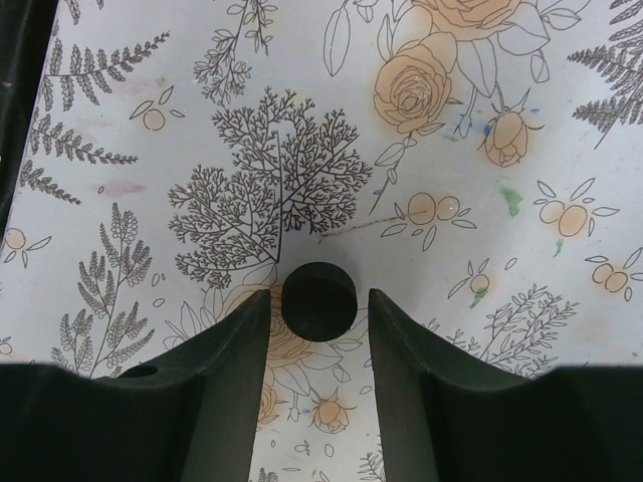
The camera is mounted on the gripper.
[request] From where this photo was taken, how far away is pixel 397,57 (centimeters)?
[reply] 13.2 cm.
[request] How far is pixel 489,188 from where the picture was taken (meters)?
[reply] 0.149 m.
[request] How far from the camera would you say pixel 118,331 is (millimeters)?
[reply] 165 mm.
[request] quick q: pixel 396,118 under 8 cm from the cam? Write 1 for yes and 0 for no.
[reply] 0
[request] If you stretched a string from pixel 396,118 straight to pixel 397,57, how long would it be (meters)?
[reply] 0.020 m.
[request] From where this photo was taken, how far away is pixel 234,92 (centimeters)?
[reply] 13.4 cm.
